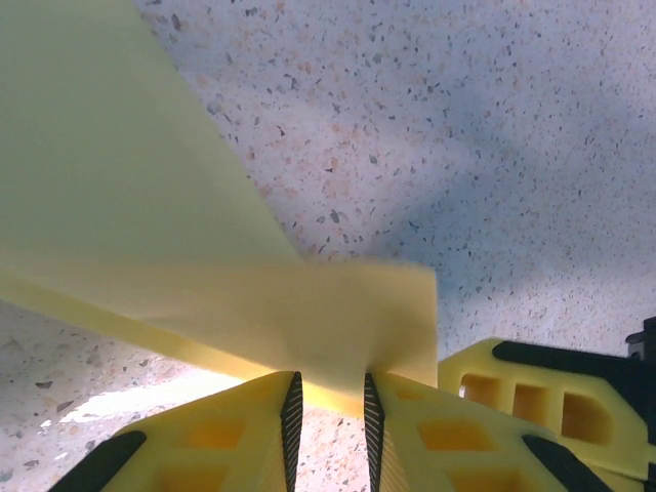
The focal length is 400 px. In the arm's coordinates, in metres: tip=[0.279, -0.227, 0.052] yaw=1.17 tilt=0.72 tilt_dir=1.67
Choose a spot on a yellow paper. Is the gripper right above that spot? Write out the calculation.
Yellow paper: pixel (139, 238)
Where the gripper would land: (258, 341)
Offset right in the picture ≈ -0.031 m
Offset up in the picture ≈ 0.035 m
Picture right, in the arm's axes = (cos(yaw), sin(yaw)) = (cos(1.17), sin(1.17)) = (0.390, 0.921)
Picture up, in the arm's axes = (-sin(yaw), cos(yaw)) = (-0.921, 0.390)
Move = offset right × picture right + offset up × picture up = -0.031 × (0.390, 0.921) + 0.035 × (-0.921, 0.390) = (-0.044, -0.015) m
New position = tip + move = (0.279, -0.227) + (-0.044, -0.015) = (0.235, -0.242) m
Distance to move = √((-0.044)² + (-0.015)²) = 0.046 m
Lined up (within 0.02 m)? 0.046 ≥ 0.02, so no
